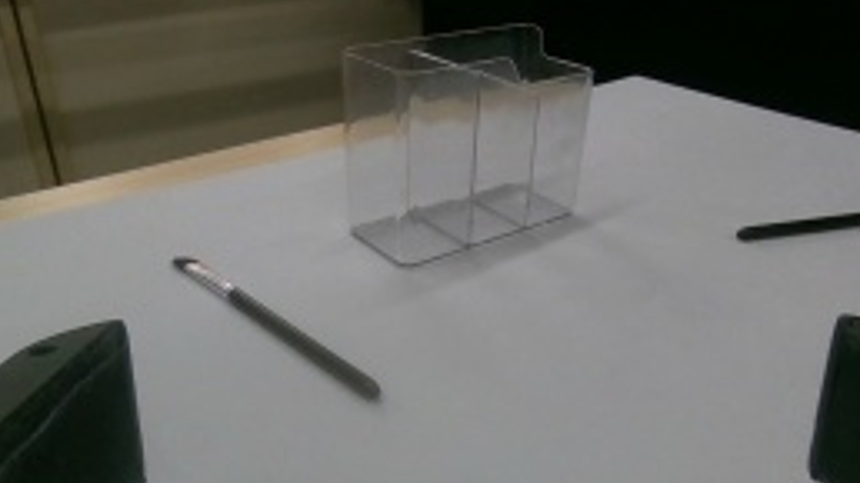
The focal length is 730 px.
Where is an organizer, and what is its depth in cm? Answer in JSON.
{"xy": [465, 104], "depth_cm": 34.5}
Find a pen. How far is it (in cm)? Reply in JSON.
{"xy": [188, 264], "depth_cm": 36.8}
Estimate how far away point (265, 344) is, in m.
0.315
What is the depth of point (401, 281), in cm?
36.3
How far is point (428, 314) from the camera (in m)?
0.337
